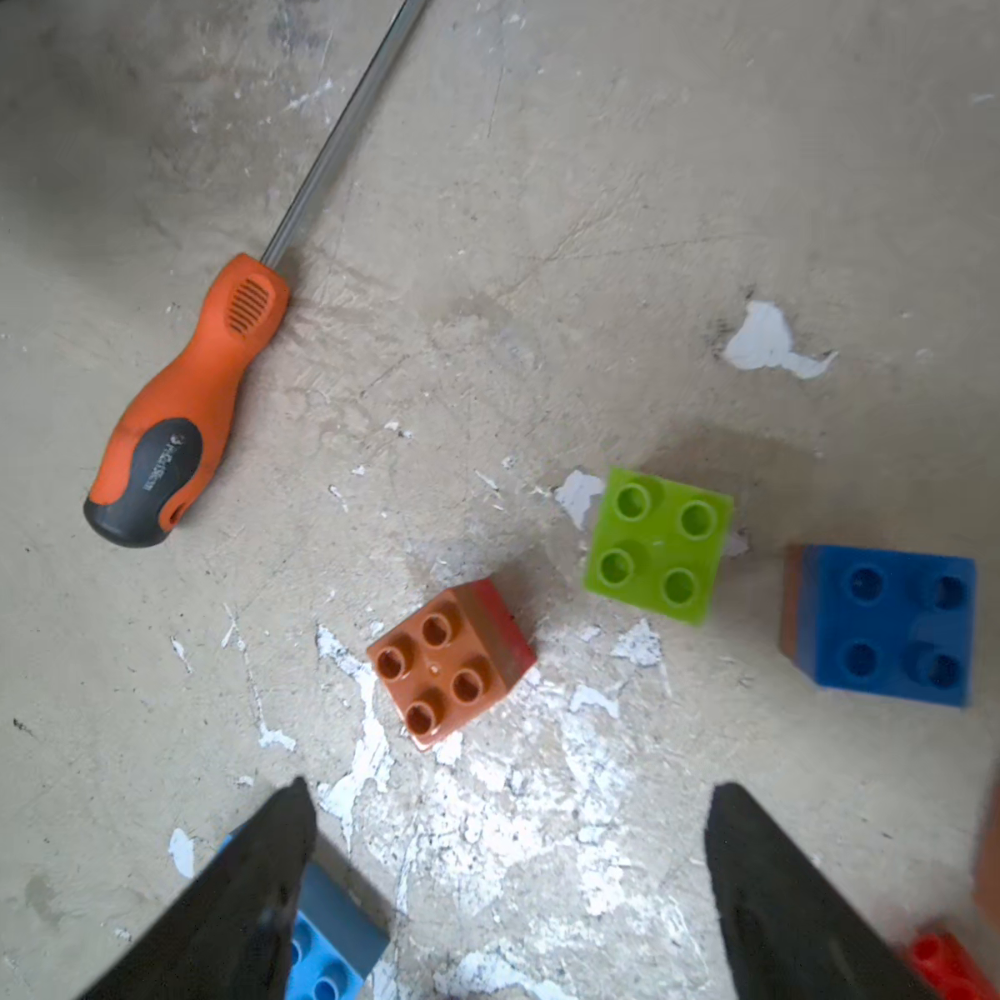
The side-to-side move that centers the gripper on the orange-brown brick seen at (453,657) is 1.5cm left.
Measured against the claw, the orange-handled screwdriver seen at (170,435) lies left.
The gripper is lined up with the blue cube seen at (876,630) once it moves 8.6cm right and 0.3cm up.
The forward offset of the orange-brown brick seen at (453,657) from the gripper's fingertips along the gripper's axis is 5.8cm.
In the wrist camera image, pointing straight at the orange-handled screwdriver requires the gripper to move up.
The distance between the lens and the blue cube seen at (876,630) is 13.1cm.
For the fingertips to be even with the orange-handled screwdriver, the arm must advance 12.1cm.
